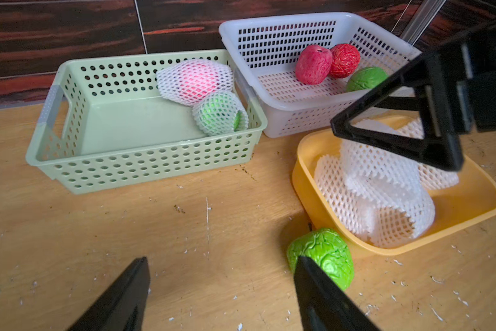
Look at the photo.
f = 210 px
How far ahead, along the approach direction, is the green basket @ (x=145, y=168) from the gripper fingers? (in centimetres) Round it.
18 centimetres along the approach axis.
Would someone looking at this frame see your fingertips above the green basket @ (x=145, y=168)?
No.
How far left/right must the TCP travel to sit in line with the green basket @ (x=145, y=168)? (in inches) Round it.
Probably 4 inches to the left.
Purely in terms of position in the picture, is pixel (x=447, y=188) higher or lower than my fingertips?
Pixel (x=447, y=188) is higher in the picture.
